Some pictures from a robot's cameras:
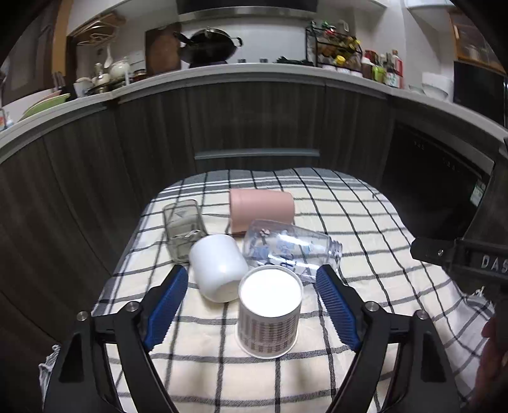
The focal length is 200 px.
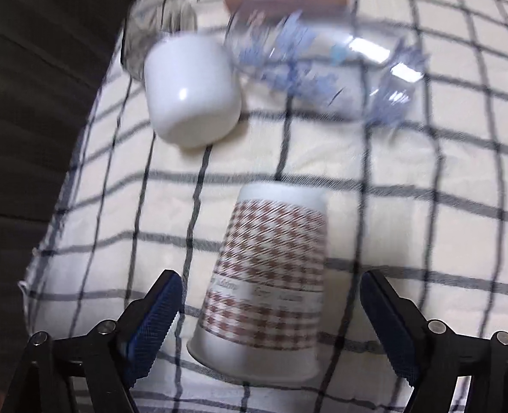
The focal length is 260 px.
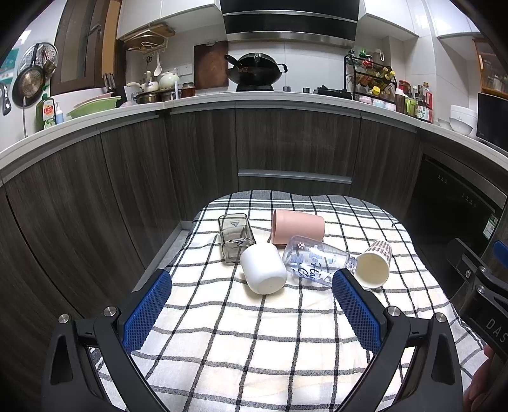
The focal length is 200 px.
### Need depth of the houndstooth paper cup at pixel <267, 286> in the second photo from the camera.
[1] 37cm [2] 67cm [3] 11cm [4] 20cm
3

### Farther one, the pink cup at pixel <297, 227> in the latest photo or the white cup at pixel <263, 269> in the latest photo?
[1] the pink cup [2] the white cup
1

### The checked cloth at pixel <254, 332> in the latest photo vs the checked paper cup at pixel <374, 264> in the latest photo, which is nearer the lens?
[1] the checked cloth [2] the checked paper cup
1

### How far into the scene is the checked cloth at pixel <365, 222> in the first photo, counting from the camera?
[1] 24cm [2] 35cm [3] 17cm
2

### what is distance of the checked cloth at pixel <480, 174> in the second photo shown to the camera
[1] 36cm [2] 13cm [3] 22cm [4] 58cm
2

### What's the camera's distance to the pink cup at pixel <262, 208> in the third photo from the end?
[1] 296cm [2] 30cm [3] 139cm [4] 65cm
2

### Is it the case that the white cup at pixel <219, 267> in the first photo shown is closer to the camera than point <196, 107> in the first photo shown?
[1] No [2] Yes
2

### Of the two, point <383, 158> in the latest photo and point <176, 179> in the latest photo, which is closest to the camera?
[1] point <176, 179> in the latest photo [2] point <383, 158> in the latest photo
2

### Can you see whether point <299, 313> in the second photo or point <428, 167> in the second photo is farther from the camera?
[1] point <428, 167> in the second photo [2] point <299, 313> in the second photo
1

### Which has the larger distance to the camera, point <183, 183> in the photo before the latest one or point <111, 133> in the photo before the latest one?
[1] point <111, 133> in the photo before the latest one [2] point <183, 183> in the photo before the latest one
1

